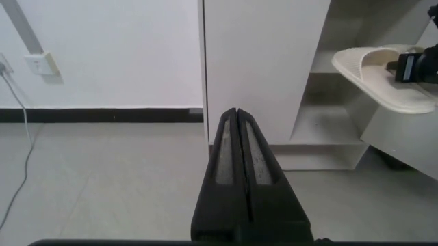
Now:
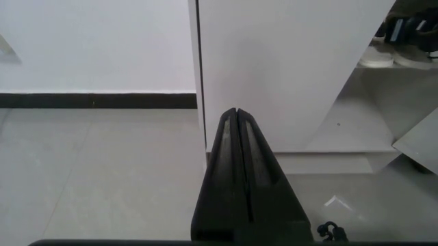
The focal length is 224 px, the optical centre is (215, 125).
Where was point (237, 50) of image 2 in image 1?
[229, 54]
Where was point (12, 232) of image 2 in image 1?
[43, 217]
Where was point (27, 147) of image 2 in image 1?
[57, 152]
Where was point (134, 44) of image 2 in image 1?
[153, 67]
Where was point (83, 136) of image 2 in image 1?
[104, 143]
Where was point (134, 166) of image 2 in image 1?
[147, 165]
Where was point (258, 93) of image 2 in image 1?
[246, 87]
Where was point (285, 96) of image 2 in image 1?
[265, 89]
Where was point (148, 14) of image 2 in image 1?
[165, 43]
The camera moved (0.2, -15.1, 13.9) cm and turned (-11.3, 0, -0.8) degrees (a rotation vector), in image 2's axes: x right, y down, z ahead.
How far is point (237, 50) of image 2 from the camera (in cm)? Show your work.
Match in image 1: (229, 54)
Lens distortion: small
Without the rotation = (229, 54) rotated by (11.3, 0, 0.8) degrees = (232, 2)
Disparity in y = 2 − 50 = -48 px
Pixels from centre = 2 − 125 = -123 px
Depth = (focal length × move down − pixels from centre × move ahead) ÷ disparity = (224 × (-15.1) − (-123) × 13.9) ÷ (-48) = (-3382.4 − (-1709.7)) ÷ (-48) = -1672.7 ÷ (-48) = 34.8 cm
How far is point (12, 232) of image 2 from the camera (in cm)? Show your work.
Match in image 1: (43, 217)
Lens distortion: small
Without the rotation = (43, 217) rotated by (11.3, 0, 0.8) degrees = (52, 166)
Disparity in y = 166 − 232 = -66 px
Pixels from centre = 166 − 125 = 41 px
Depth = (focal length × move down − pixels from centre × move ahead) ÷ disparity = (224 × (-15.1) − 41 × 13.9) ÷ (-66) = (-3382.4 − 569.9) ÷ (-66) = -3952.3 ÷ (-66) = 59.9 cm
